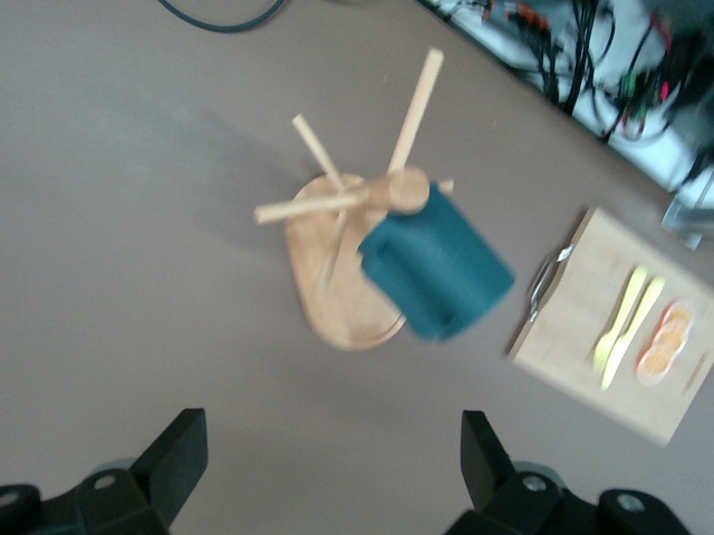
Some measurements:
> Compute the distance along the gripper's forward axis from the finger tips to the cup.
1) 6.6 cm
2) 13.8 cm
2
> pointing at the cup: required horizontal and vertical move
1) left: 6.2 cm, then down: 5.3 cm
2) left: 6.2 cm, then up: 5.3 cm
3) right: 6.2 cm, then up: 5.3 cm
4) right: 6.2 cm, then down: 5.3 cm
3
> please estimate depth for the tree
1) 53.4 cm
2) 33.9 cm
1
